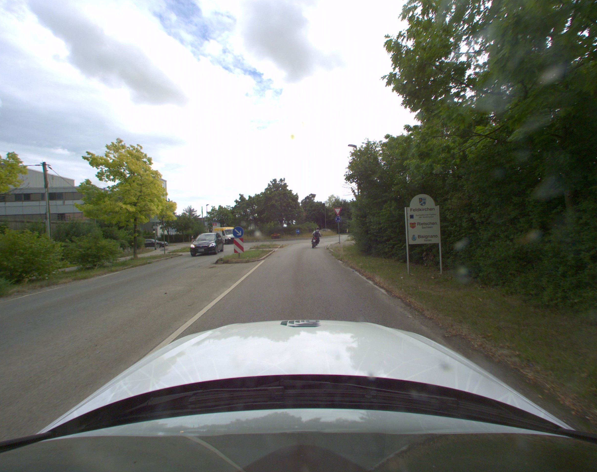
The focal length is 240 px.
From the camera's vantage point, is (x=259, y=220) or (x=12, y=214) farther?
(x=12, y=214)

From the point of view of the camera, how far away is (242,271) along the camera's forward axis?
9.16 metres

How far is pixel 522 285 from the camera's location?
16.1 ft

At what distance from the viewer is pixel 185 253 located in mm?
21279

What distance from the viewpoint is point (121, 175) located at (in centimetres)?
1399

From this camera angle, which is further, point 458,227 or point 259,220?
point 259,220

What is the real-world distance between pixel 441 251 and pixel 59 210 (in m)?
69.1

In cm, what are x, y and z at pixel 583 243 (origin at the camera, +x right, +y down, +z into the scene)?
(447, 12, 378)

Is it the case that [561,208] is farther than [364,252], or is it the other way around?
[364,252]

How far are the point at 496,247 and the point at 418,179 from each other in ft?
19.3

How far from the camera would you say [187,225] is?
4976 cm

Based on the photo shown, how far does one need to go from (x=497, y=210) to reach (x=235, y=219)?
38401 mm

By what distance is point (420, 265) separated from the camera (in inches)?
377

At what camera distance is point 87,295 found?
6479mm

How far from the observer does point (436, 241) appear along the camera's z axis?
7.75 meters

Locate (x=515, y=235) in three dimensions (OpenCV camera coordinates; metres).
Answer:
(4.63, -0.01, 5.13)

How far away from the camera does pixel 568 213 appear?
4.24 m

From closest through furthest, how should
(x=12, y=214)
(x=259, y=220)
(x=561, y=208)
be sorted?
(x=561, y=208)
(x=259, y=220)
(x=12, y=214)

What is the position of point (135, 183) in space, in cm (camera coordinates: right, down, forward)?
(-990, -314, 1428)

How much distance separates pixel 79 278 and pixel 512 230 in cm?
1379

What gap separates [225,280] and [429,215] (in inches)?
269

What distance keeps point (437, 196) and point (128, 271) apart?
46.7 ft

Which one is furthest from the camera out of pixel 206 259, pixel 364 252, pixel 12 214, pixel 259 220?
pixel 12 214
